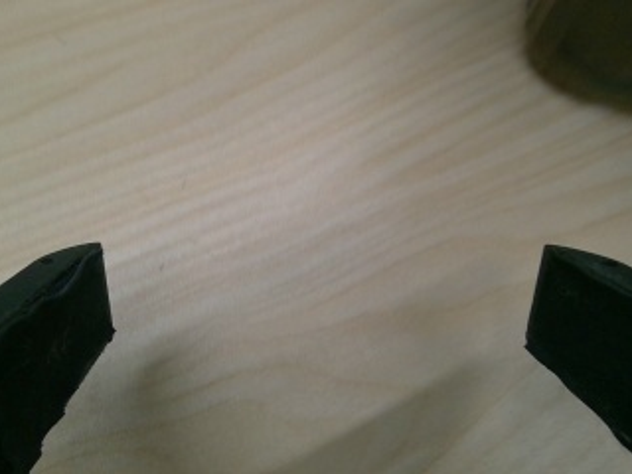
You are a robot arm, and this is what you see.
1. How far does the camera sit from the spot at pixel (627, 283)? [centimeters] Answer in JSON.
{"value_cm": 7.2}
2. How far away from the viewer does the spot at pixel (397, 95) sit? [centimeters] Answer in JSON.
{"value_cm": 15.5}
3. How far does the spot at pixel (482, 72) lie from the point of view of this shot? [centimeters] Answer in JSON.
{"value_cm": 16.3}
4. What distance separates the spot at pixel (2, 158) from the camera? [centimeters] Answer in JSON.
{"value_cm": 13.0}
